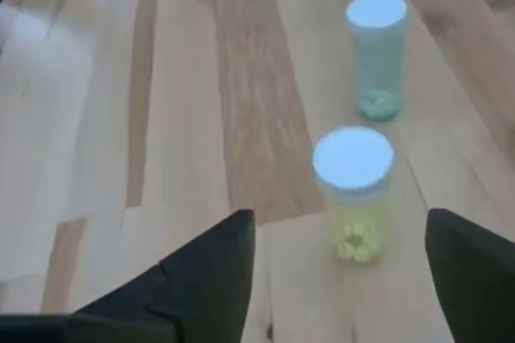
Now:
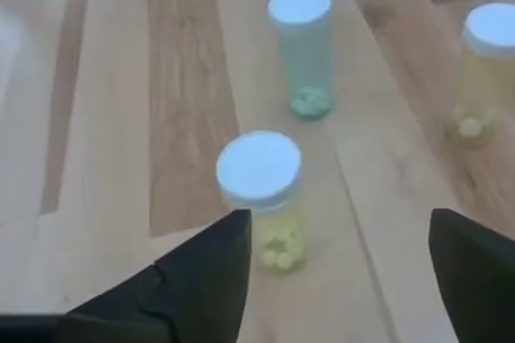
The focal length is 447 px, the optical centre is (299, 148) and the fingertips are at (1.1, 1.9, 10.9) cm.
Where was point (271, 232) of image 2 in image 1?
[348, 226]
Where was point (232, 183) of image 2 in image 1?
[328, 173]
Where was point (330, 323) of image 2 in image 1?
[410, 316]
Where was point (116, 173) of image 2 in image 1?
[193, 171]
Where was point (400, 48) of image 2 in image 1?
[462, 53]
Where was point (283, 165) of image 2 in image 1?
[376, 158]
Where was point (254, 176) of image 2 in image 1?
[348, 167]
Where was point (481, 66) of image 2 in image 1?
out of view
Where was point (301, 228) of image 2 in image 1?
[379, 223]
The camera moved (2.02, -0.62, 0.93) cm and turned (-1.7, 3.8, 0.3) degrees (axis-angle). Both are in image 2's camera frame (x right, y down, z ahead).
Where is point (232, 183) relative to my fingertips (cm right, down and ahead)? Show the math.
Same point in image 1: (328, 173)
Lens distortion: small
Corrected for the turn = (328, 173) rotated by (1.7, -3.8, -0.3) degrees = (298, 160)
Disparity in x = 298 - 232 = 66 px
Pixels from centre = 298 - 299 = -1 px
Depth = (focal length * move right - pixels from centre * move ahead) / disparity = (447 * 2.02 - (-1) * 0.93) / 66 = (902.94 - (-0.93)) / 66 = 903.87 / 66 = 13.7 cm
Right of the camera = (x - centre x) * depth / focal length = (232 - 299) * 13.7 / 447 = -2.1 cm
Down from the camera = (y - centre y) * depth / focal length = (183 - 148) * 13.7 / 447 = 1.1 cm
From the fingertips = (right, down, depth) - fingertips = (-2.1, 1.1, 13.7) - (1.1, 1.9, 10.9) = (-3.2, -0.8, 2.8) cm
Would closing now pinch that exact spot? no
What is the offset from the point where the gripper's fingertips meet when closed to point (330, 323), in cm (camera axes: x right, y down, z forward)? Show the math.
Same point in image 1: (410, 316)
Lens distortion: small
Corrected for the turn = (410, 316) rotated by (1.7, -3.8, -0.3) degrees = (379, 298)
Disparity in x = 379 - 330 = 49 px
Pixels from centre = 379 - 299 = 80 px
Depth = (focal length * move right - pixels from centre * move ahead) / disparity = (447 * 2.02 - 80 * 0.93) / 49 = (902.94 - 74.4) / 49 = 828.54 / 49 = 16.9 cm
Right of the camera = (x - centre x) * depth / focal length = (330 - 299) * 16.9 / 447 = 1.2 cm
Down from the camera = (y - centre y) * depth / focal length = (323 - 148) * 16.9 / 447 = 6.6 cm
From the fingertips = (right, down, depth) - fingertips = (1.2, 6.6, 16.9) - (1.1, 1.9, 10.9) = (0.1, 4.7, 6.0) cm
Would closing now pinch that exact spot? no
